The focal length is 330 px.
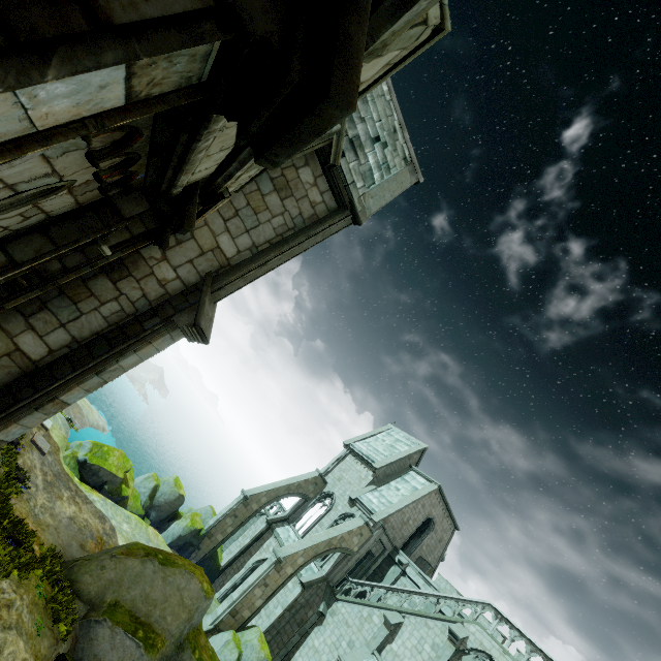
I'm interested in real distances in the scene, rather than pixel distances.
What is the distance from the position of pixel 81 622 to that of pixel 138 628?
1994 millimetres

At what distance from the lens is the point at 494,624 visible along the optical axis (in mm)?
18250

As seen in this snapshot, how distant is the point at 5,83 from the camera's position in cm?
81

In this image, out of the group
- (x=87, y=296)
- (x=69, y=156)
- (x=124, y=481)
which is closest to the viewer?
(x=69, y=156)

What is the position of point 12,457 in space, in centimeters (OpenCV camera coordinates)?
(-1340, 534, 1395)

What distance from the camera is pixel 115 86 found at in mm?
1111

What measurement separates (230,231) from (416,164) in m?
8.92

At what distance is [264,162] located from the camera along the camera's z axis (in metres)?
1.72

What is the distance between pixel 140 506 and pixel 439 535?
24.7 meters

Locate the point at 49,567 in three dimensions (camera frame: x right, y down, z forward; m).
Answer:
(-9.73, 8.20, 11.43)

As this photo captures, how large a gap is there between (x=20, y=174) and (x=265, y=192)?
7.16m

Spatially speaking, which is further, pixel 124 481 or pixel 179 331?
pixel 124 481

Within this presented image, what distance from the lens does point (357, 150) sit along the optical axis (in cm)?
1053

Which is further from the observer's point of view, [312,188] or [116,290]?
[312,188]

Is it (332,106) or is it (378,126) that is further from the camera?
(378,126)

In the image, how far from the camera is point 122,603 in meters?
12.9

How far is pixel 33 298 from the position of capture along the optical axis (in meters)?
6.69

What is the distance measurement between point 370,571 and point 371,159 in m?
28.2

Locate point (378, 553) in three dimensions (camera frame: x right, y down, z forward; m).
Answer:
(3.74, 17.35, 25.77)

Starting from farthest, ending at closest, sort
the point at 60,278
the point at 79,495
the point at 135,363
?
1. the point at 79,495
2. the point at 135,363
3. the point at 60,278

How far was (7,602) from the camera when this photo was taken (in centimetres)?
930

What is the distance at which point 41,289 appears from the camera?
646 centimetres

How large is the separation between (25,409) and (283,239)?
22.4ft
